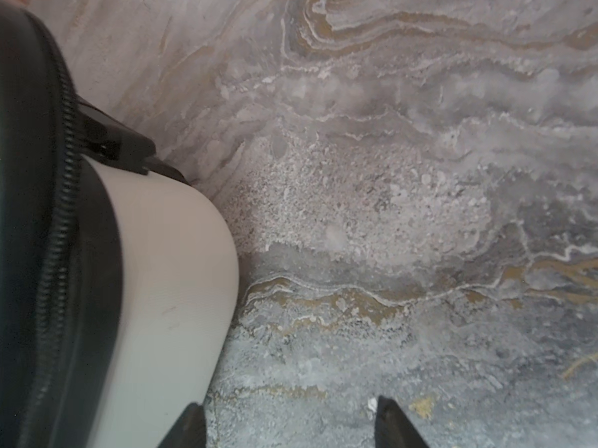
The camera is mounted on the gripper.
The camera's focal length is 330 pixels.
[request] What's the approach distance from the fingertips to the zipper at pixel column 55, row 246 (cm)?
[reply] 2.2 centimeters
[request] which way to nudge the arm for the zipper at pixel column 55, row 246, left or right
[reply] left
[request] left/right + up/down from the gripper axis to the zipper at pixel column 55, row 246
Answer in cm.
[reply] left by 6.4 centimeters / up by 4.1 centimeters
